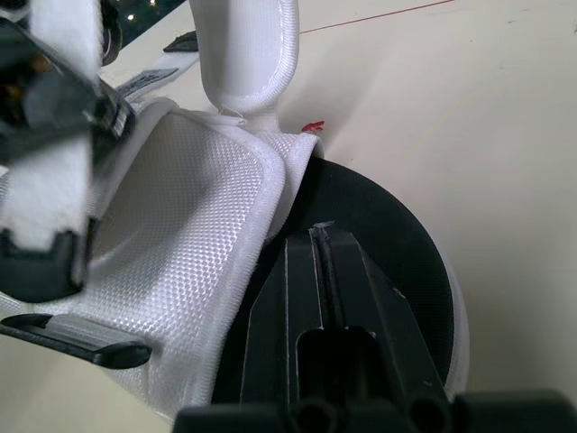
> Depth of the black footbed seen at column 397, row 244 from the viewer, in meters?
Maybe 0.102m.
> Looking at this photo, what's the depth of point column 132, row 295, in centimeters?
Point column 132, row 295 sits about 8.7cm away.
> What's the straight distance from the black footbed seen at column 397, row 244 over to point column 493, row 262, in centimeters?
About 5.8cm.
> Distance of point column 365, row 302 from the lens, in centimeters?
The camera is 6.3cm from point column 365, row 302.
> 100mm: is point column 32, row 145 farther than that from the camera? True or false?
False.
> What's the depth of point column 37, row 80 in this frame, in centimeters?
That's 6.6cm.
